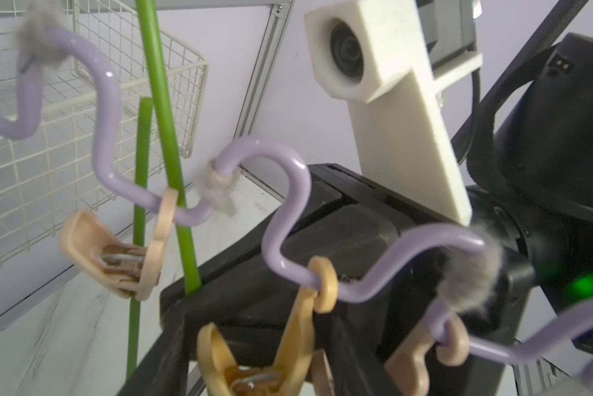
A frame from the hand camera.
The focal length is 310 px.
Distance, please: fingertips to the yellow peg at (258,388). Around 1.4 cm
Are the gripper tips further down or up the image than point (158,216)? Down
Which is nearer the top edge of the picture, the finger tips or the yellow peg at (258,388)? The finger tips
